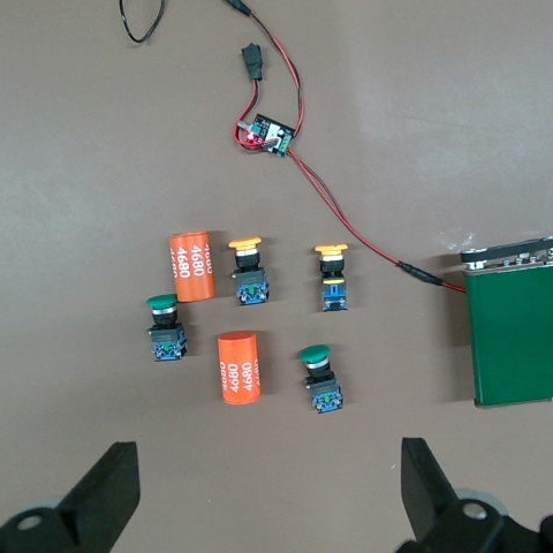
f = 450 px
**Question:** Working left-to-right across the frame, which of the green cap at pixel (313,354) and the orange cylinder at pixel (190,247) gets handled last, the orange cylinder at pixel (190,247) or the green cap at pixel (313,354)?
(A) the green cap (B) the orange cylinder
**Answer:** A

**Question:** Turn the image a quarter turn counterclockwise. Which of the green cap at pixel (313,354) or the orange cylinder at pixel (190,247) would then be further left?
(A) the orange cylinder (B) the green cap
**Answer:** A

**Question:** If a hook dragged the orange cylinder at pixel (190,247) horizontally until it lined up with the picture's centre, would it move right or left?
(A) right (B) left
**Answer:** A

